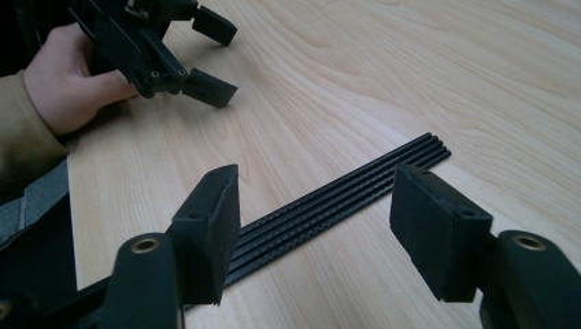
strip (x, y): [343, 199]
